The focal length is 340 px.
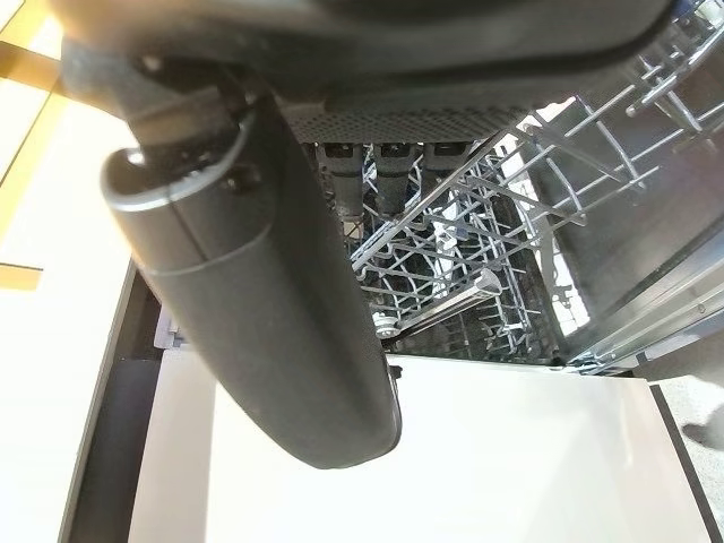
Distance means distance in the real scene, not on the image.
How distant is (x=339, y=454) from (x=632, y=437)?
54.8 cm

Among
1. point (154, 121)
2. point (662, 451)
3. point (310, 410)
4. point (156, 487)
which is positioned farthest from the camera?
point (662, 451)

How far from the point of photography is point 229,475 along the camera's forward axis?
0.732 feet

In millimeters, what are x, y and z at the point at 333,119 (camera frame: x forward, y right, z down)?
(68, -5, -33)

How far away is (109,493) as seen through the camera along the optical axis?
0.18 meters

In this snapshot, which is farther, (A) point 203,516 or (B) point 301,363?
(A) point 203,516

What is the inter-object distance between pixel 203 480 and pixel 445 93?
24.6 cm

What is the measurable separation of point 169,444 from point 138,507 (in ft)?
0.11

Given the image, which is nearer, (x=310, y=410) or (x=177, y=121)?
(x=177, y=121)

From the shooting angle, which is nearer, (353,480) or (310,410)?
(310,410)

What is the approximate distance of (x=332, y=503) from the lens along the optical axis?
0.25m

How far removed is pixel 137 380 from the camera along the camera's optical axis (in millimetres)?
214

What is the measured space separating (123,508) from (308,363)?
7.77 inches

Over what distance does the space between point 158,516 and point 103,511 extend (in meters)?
0.03

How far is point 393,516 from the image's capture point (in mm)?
271

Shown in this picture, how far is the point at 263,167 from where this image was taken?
50 mm

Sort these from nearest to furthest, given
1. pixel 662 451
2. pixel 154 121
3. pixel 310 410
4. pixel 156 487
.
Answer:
pixel 154 121 < pixel 310 410 < pixel 156 487 < pixel 662 451

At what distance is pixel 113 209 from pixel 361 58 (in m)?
0.04

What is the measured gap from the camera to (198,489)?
20.9 centimetres

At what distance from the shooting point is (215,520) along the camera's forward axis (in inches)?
8.16

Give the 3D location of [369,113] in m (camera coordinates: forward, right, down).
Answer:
(0.066, 0.002, -0.033)

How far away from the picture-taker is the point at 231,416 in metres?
0.24

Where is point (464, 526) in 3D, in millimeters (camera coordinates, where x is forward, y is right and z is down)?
(298, 91, 212)
